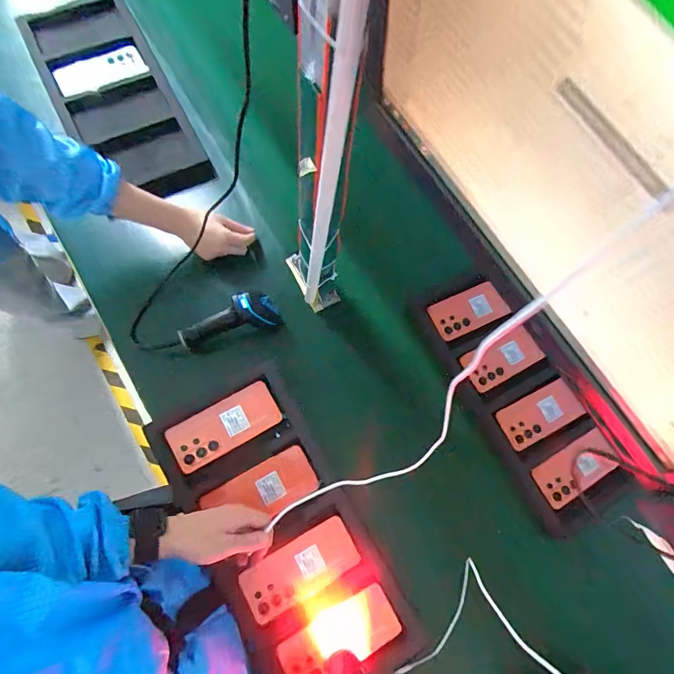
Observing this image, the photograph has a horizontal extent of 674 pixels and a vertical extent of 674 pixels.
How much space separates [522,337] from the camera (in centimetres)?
76.6

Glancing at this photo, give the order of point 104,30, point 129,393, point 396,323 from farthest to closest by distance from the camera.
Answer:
point 129,393 > point 104,30 > point 396,323

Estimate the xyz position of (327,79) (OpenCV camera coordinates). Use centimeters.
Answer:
(-0.8, -22.3, 36.1)

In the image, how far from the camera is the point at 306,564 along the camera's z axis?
1.938ft

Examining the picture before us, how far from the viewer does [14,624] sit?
0.941 feet

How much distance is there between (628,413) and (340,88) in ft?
1.143

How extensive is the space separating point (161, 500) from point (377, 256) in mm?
505

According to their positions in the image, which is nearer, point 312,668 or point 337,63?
point 337,63

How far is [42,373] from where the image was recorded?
1479mm

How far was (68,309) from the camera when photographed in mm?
1282

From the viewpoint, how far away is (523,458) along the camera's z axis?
70.8 centimetres

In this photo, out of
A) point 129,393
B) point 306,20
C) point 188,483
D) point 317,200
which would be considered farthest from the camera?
point 129,393

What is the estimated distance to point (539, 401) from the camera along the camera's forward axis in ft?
2.404

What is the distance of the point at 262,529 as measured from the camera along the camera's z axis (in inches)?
19.92

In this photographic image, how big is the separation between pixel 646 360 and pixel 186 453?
60.2 cm

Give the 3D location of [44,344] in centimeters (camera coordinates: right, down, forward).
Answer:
(-104.5, 3.0, 147.3)

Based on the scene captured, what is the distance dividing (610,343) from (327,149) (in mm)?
329

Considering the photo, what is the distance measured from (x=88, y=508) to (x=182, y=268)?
0.491 metres

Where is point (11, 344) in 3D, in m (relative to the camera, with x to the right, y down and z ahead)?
(-1.152, 0.030, 1.462)

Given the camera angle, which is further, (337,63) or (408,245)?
(408,245)

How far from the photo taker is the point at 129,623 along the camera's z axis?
351 mm

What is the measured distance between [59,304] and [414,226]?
1109 mm

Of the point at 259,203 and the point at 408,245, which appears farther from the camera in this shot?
the point at 259,203
